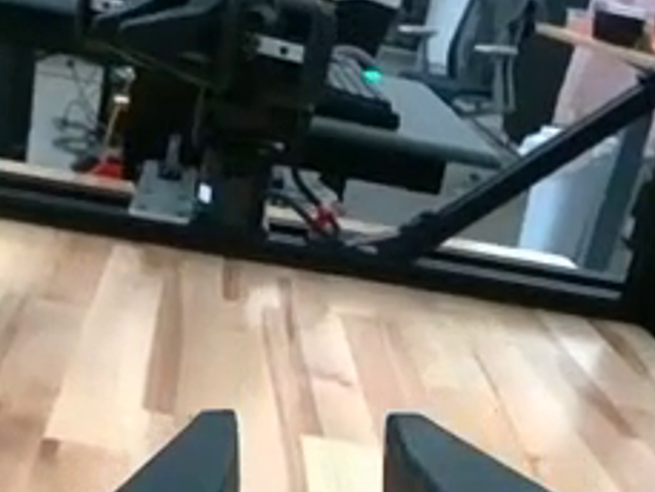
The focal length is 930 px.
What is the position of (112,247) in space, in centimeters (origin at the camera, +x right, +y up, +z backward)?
(-17.0, -0.1, -71.7)

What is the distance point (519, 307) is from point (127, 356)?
37.3 centimetres

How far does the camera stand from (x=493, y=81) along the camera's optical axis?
16.042 feet

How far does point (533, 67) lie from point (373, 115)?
387.3 cm

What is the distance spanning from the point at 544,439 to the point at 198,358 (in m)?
0.21

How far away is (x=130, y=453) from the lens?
440 millimetres

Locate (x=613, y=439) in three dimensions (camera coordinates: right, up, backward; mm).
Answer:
(172, -118, -580)

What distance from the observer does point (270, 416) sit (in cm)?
50.8

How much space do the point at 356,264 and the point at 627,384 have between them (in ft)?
0.75

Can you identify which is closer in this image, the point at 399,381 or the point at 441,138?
the point at 399,381

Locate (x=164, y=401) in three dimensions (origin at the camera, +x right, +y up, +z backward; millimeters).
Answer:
(-90, -86, -499)

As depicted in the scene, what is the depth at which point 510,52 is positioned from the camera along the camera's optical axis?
4.68 m

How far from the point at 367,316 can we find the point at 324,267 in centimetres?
9.2

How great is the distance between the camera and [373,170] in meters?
1.09

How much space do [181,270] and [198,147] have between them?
0.360ft

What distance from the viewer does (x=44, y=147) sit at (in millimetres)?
3066

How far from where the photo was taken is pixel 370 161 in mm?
1082

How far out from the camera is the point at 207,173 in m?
0.75

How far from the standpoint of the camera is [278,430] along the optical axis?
1.628 ft
